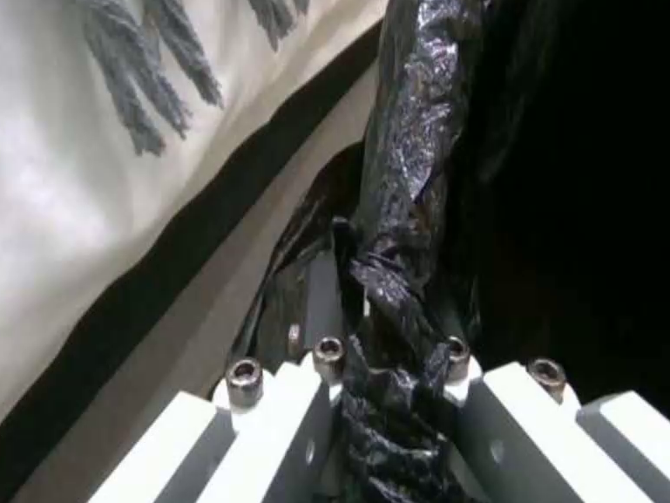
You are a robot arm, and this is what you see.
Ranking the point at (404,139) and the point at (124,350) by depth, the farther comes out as the point at (124,350).
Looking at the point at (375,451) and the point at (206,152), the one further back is the point at (206,152).
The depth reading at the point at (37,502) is 304 millimetres.
